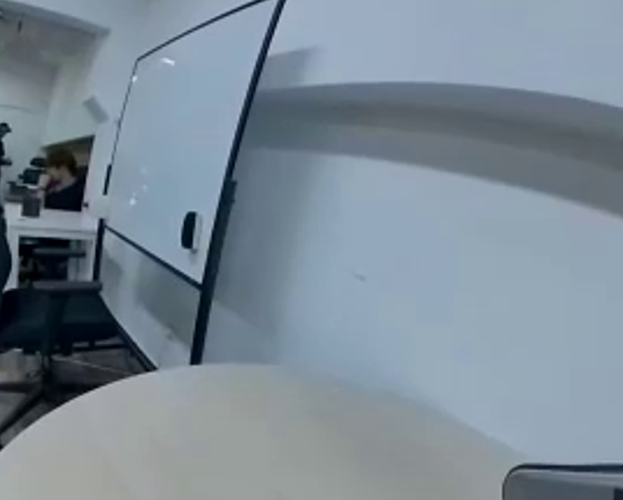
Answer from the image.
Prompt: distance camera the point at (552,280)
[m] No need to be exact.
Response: 0.71

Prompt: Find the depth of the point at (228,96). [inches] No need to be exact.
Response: 44

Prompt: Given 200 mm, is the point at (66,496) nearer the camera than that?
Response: nope

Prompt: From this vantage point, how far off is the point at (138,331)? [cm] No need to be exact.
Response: 222

